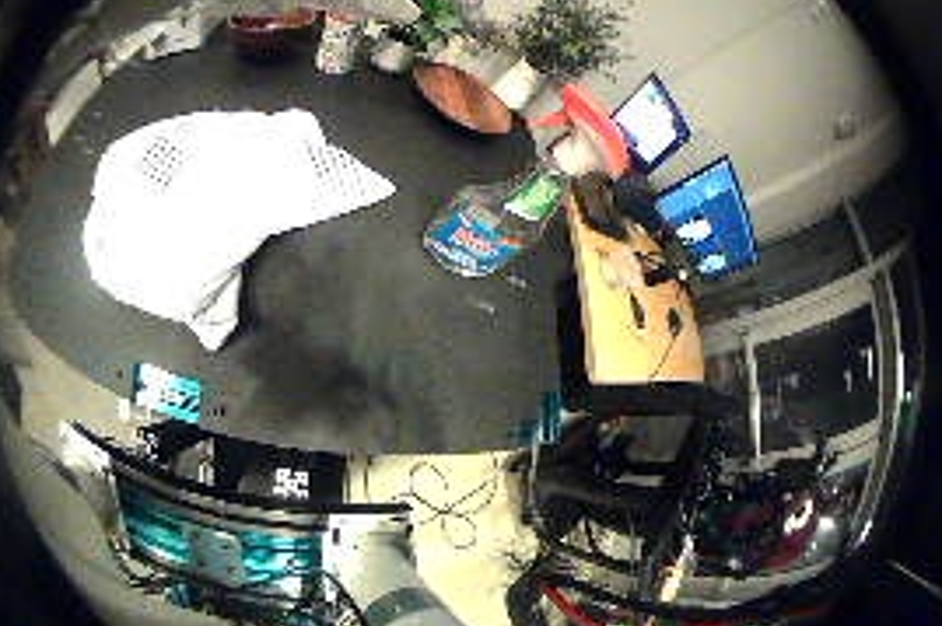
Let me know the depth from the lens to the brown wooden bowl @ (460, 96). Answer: Approximately 0.508 m.
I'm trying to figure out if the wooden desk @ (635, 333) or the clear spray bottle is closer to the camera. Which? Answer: The clear spray bottle.
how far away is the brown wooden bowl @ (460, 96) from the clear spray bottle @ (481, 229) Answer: Approximately 0.440 m.
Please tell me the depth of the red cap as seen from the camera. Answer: Approximately 0.166 m.
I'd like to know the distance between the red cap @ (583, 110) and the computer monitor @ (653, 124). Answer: Approximately 0.729 m.
